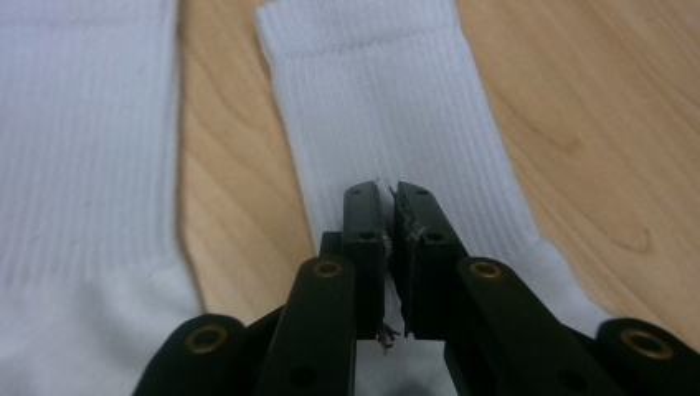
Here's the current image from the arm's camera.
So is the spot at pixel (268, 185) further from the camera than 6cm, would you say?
yes
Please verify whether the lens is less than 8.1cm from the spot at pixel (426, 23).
no
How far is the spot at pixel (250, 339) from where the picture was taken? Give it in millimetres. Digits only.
61
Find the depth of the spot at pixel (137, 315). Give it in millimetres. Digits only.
100
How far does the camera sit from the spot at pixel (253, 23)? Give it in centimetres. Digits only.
12.5
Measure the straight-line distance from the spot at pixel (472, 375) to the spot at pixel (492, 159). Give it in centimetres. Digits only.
8.0
